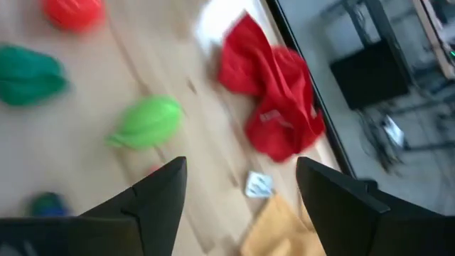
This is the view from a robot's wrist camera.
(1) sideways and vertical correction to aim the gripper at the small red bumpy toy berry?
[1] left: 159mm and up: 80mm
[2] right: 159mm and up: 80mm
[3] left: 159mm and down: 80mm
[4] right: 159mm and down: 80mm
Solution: 1
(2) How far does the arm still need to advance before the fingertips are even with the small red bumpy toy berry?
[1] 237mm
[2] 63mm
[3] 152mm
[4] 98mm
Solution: 3
